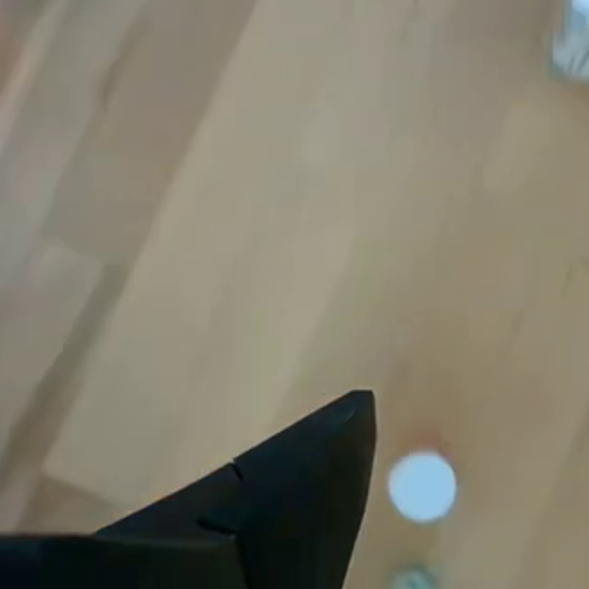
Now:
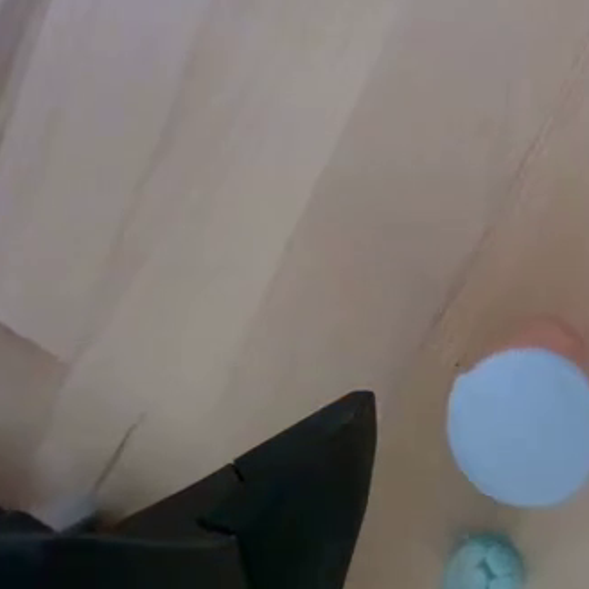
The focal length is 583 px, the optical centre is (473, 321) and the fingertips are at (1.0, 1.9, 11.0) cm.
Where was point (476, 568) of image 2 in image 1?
[407, 586]
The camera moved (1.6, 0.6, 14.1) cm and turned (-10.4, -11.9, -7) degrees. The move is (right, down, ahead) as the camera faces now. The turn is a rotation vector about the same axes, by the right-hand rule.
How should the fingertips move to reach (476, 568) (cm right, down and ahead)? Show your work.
Match in image 1: (407, 586)
Lens distortion: small
With the camera's turn undone = (407, 586) rotated by (10.4, 11.9, 7) degrees = (505, 464)
Disparity in y = 464 − 568 = -104 px
Pixels from centre = 464 − 321 = 143 px
Depth = (focal length × move down − pixels from centre × move ahead) ÷ disparity = (583 × 0.6 − 143 × 14.1) ÷ (-104) = (349.8 − 2016.3) ÷ (-104) = -1666.5 ÷ (-104) = 16.0 cm
Right of the camera = (x − centre x) × depth ÷ focal length = (476 − 473) × 16.0 ÷ 583 = 0.1 cm
Down from the camera = (y − centre y) × depth ÷ focal length = (568 − 321) × 16.0 ÷ 583 = 6.8 cm
Offset = (right, down, depth) − fingertips = (0.1, 6.8, 16.0) − (1.0, 1.9, 11.0) = (-0.9, 4.9, 5.0) cm
If I closed now, would that point be between the fingertips? no
